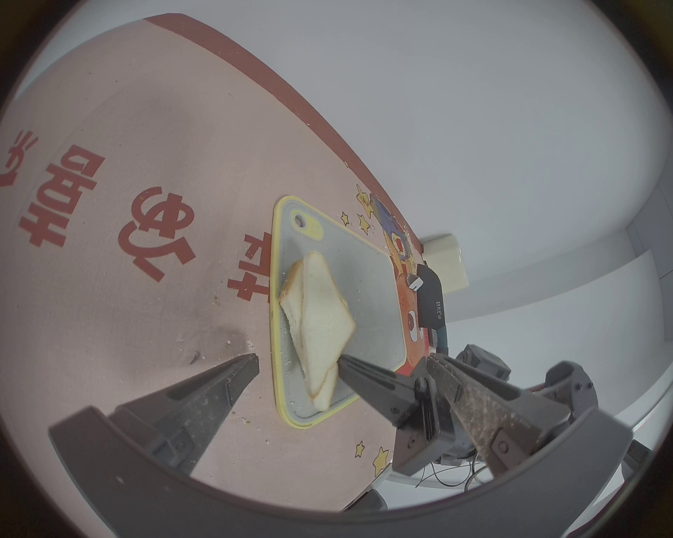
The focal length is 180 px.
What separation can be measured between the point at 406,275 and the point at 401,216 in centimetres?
25.4

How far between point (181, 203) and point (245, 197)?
51mm

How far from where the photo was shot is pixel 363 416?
0.167 m

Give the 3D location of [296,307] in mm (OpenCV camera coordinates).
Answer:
(-28, 26, 119)

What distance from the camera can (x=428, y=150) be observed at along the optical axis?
0.379m

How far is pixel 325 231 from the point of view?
20.3cm

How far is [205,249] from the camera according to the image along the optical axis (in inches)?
3.85

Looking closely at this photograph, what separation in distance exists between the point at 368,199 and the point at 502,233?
0.839 meters

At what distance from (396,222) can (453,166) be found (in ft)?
0.767

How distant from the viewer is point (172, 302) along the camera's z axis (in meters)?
0.076

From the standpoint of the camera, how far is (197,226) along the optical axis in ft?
0.314

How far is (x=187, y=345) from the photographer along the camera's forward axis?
76mm

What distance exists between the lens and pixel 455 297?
1.351m

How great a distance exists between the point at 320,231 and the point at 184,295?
0.142m

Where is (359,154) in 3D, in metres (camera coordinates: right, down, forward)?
(0.053, -0.280, 0.401)

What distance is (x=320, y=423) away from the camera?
124mm

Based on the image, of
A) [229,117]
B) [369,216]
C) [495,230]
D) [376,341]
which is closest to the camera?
[229,117]

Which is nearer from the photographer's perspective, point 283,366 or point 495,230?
point 283,366

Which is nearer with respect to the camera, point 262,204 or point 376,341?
point 262,204

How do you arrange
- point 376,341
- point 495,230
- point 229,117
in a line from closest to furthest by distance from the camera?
point 229,117 → point 376,341 → point 495,230

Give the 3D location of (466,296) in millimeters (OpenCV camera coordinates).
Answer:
(1052, 223, 1300)

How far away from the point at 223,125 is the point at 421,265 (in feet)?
1.577

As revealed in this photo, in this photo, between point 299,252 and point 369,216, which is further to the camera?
point 369,216
